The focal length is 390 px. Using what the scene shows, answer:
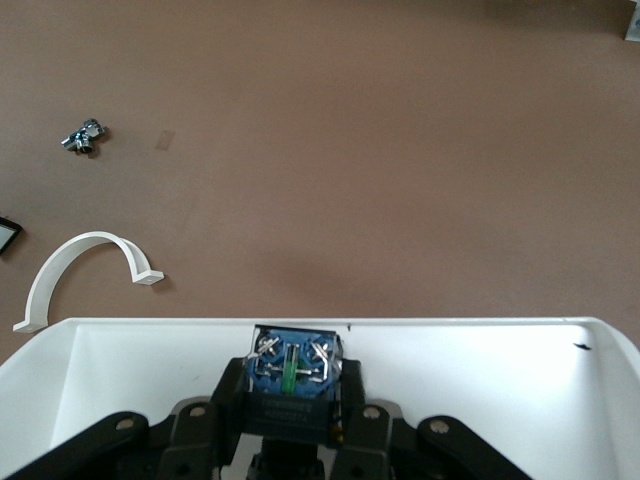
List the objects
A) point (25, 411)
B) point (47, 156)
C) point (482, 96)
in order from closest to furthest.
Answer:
point (25, 411)
point (482, 96)
point (47, 156)

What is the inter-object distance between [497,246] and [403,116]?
17.8cm

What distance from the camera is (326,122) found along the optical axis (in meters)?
0.461

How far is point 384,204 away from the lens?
0.411 metres

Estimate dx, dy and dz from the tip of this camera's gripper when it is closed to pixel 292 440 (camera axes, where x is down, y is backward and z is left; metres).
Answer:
(0.007, 0.034, -0.001)

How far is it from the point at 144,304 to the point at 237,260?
12.8 centimetres

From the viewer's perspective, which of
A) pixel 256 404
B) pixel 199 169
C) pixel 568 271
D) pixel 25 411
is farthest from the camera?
pixel 199 169

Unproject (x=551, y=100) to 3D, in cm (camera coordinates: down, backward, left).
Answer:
(-14.5, -39.4, -23.5)

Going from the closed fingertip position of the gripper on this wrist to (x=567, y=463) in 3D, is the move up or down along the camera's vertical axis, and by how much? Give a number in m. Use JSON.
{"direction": "down", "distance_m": 0.026}

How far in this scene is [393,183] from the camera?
0.415m

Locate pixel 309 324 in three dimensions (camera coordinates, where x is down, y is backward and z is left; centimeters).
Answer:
(3.9, -18.0, 0.6)

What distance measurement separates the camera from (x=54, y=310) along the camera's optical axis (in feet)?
1.618

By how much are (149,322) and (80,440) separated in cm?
9.0

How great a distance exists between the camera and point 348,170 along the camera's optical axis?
43.5 centimetres

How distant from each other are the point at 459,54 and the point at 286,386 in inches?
17.15

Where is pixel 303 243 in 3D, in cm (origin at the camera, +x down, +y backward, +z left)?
(0.2, -42.4, 2.1)

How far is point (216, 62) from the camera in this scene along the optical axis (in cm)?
54.1

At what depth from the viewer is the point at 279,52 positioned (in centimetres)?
51.4

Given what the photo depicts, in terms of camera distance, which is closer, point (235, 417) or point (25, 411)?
point (235, 417)

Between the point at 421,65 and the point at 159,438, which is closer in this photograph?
the point at 159,438

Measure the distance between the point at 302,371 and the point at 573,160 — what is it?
36.2 centimetres

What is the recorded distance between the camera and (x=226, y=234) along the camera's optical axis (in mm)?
454

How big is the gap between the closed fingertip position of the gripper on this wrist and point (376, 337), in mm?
40

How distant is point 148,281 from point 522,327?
41.1 cm

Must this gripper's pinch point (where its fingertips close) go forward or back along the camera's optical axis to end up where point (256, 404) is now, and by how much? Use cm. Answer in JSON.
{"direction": "back", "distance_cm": 2.8}

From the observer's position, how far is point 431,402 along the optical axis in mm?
165

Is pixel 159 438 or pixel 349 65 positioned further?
pixel 349 65
